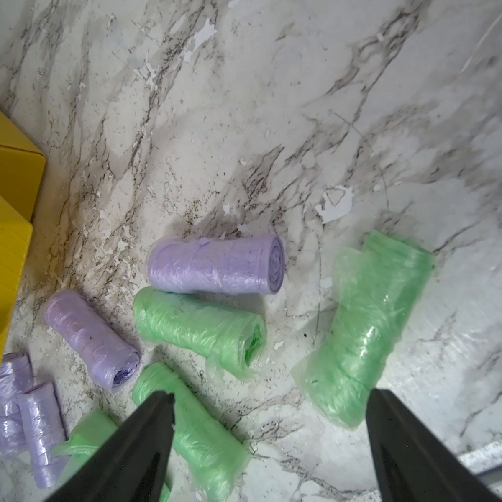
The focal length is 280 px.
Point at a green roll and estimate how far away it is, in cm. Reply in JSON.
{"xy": [382, 274], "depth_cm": 14.3}
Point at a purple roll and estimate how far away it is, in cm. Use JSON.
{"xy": [242, 265], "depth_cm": 17.7}
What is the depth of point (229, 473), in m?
0.20
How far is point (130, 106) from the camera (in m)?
0.25
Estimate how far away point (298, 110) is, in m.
0.19
